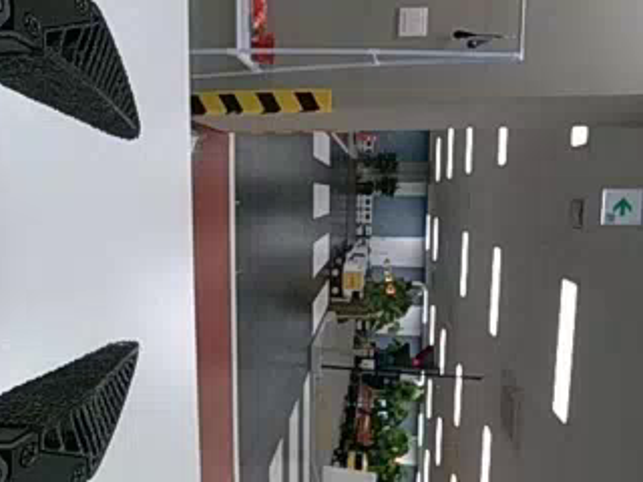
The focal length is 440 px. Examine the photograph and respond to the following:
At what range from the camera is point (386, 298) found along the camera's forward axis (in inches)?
367.83

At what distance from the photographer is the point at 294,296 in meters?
5.58

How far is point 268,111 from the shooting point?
6.901ft

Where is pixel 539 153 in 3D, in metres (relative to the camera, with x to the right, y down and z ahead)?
(2.331, -0.939, 4.713)

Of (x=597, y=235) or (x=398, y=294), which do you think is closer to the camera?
(x=597, y=235)

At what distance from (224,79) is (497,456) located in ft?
20.27

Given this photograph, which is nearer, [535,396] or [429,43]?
[429,43]

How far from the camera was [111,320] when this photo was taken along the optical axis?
42.0cm

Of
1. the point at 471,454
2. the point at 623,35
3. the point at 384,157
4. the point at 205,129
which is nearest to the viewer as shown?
the point at 623,35

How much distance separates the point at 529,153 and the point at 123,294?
5.40 m

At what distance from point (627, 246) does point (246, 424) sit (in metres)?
3.15

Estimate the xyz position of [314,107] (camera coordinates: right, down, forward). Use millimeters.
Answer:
(-35, -636, 2064)

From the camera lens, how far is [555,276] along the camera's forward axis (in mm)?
4229

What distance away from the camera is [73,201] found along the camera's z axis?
368mm

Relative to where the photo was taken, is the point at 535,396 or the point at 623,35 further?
the point at 535,396

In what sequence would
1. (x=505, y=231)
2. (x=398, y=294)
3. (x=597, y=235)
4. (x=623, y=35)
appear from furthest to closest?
1. (x=398, y=294)
2. (x=505, y=231)
3. (x=597, y=235)
4. (x=623, y=35)

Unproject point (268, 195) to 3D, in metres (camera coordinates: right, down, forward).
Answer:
(-0.514, -0.435, 4.166)

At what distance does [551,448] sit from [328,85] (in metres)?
4.09

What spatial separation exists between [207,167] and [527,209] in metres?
3.88

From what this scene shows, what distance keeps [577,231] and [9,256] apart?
4.21m

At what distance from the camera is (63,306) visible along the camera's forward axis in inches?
14.20

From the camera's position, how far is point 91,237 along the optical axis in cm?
39.1

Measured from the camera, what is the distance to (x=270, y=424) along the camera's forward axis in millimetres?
4429
